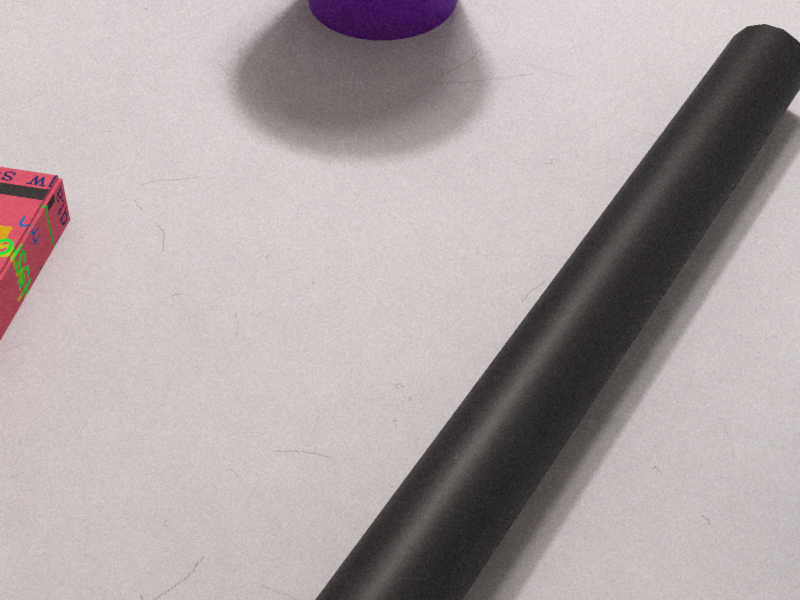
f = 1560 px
Q: Tell me the distance between the camera and pixel (x=23, y=297).
A: Around 16.0 inches
Q: Tell me the distance between the camera and pixel (x=413, y=563).
A: Around 12.5 inches
Q: Tell me the distance between the camera and pixel (x=242, y=135).
A: Around 18.0 inches
Q: Tell me the distance between the camera and pixel (x=460, y=431).
A: Around 13.5 inches
Q: Tell me the distance between the camera and pixel (x=77, y=513).
A: Around 14.1 inches
Q: Tell me the distance between the camera and pixel (x=421, y=278).
A: Around 16.3 inches
Q: What's the z-distance of pixel (x=725, y=79) from the camera?
A: Around 17.1 inches
Q: Estimate the true distance between pixel (x=460, y=431) and pixel (x=242, y=135).
A: Around 5.9 inches
